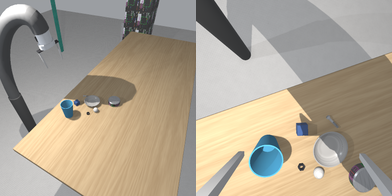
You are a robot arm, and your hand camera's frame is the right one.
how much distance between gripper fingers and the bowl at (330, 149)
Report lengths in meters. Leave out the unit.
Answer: 0.388
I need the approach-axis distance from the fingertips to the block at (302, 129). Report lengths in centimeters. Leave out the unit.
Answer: 29.6
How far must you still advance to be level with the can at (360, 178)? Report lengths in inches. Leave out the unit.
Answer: 12.4
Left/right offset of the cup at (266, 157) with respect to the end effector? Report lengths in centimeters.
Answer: left by 10.0
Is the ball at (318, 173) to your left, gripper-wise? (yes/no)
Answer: No
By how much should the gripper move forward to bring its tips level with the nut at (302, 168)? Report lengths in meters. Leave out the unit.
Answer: 0.312
